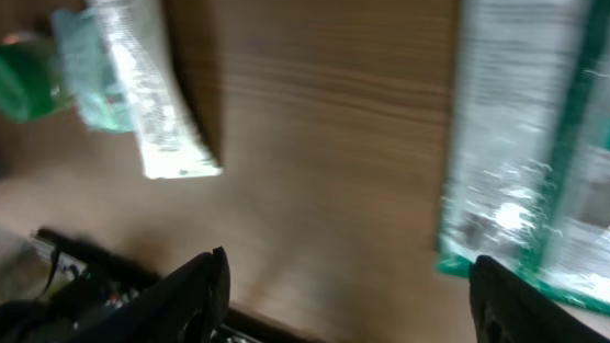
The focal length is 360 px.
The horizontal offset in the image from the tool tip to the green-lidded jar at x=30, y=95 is 0.27 metres to the left.
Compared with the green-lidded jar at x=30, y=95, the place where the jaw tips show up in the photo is lower.
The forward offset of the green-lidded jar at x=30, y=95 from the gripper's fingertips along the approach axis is 0.22 metres.
